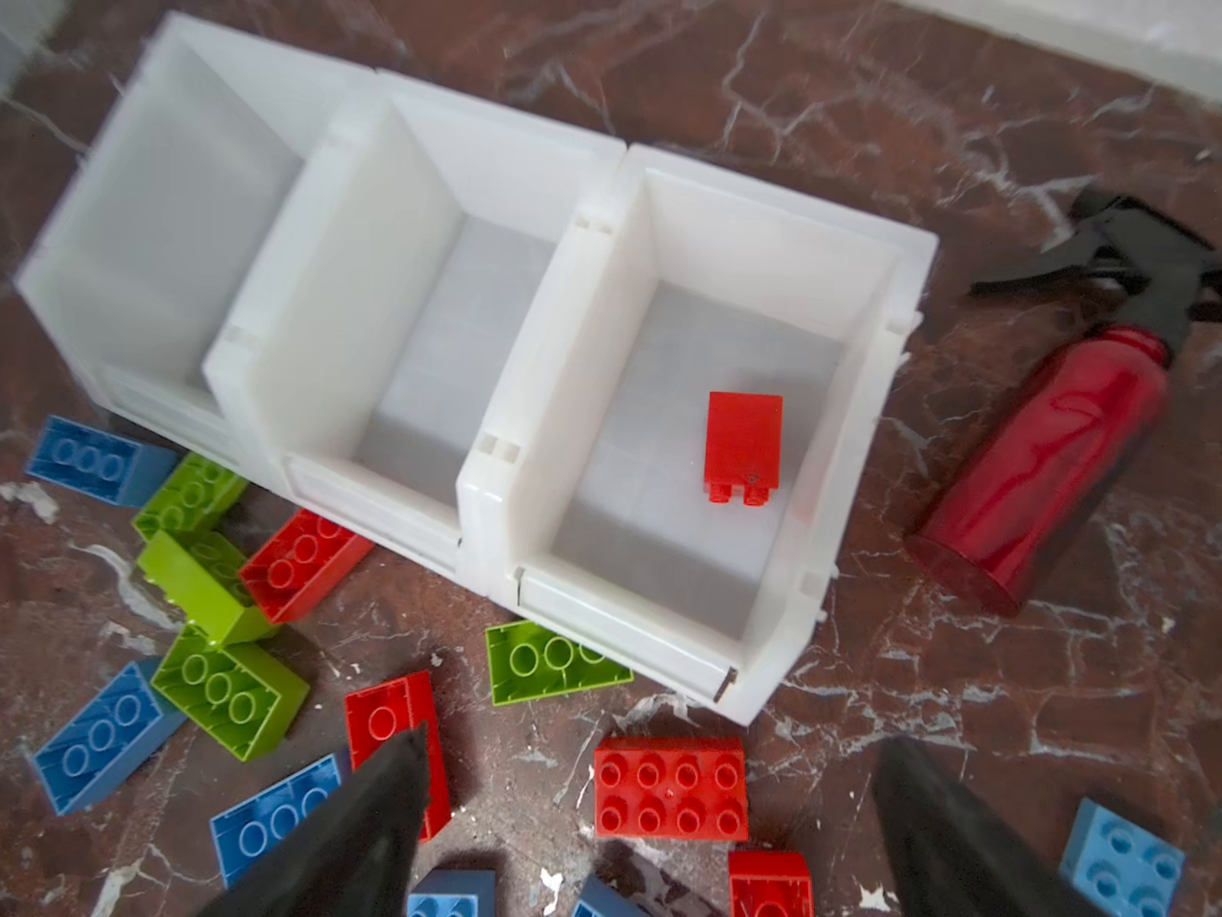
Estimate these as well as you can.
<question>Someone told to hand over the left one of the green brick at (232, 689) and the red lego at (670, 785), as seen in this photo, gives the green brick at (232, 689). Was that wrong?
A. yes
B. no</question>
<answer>B. no</answer>
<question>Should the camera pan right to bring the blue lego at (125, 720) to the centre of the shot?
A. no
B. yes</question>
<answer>A. no</answer>
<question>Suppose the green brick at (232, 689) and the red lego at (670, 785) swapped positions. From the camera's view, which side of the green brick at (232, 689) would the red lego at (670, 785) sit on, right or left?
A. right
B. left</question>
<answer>B. left</answer>
